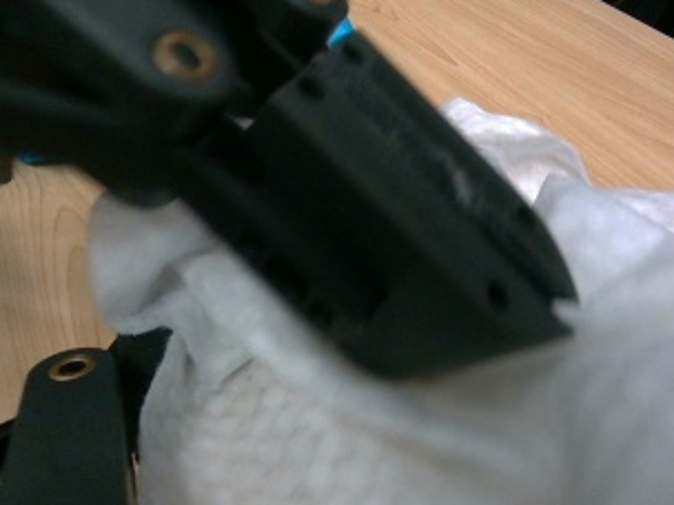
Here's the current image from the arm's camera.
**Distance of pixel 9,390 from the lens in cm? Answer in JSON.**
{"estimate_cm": 17.7}

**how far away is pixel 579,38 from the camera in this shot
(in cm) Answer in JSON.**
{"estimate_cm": 39.5}

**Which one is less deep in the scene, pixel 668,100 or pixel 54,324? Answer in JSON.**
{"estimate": "pixel 54,324"}

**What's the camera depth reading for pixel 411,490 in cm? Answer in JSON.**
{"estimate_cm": 5.9}

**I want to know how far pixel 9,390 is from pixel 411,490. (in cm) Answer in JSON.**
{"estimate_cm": 18.0}

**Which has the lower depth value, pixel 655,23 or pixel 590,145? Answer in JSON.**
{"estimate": "pixel 590,145"}

